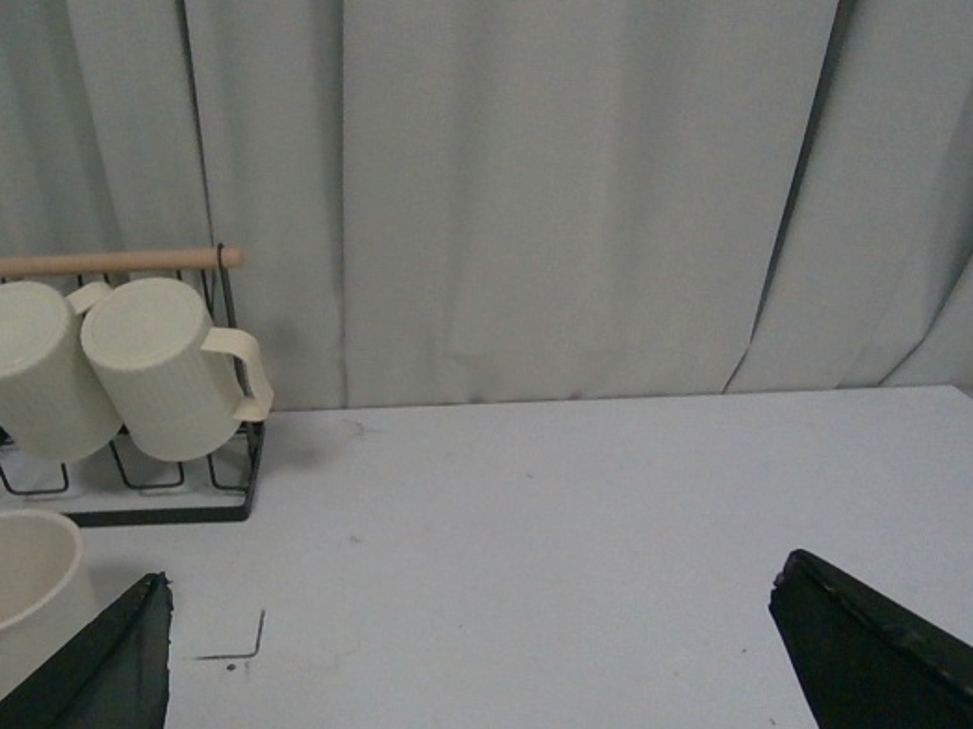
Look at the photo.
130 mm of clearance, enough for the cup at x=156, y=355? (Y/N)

Y

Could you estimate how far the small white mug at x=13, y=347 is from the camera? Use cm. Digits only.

42.5

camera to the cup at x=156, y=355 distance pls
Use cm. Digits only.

42.3

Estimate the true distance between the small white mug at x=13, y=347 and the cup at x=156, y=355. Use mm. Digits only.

84

